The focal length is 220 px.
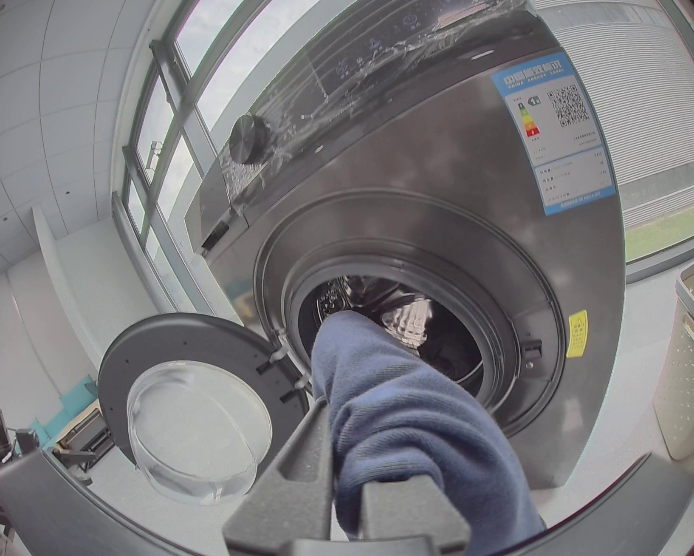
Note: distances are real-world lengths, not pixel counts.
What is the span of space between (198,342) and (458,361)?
450 mm

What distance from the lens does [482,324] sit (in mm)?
201

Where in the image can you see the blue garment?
[408, 424]

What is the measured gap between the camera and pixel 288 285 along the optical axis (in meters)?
0.32

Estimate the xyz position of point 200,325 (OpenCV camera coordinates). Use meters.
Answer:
(-0.253, 0.083, 0.331)

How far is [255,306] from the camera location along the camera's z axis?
0.39m

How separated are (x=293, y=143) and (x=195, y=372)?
390 mm

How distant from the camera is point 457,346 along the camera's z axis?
35.9 centimetres

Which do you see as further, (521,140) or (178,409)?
(178,409)

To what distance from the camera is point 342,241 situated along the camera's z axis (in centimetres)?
24.3

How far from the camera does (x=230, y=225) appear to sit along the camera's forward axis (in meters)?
0.31

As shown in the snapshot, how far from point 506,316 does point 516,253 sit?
0.07m

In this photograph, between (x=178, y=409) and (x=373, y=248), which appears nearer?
(x=373, y=248)

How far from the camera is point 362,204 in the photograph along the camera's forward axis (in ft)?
0.68

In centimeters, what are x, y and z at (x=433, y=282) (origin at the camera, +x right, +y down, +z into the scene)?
(8.4, 0.5, 20.7)

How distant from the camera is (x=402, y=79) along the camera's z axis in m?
0.13

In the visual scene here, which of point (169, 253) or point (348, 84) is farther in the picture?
point (169, 253)

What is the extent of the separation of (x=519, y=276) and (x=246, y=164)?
0.30 meters
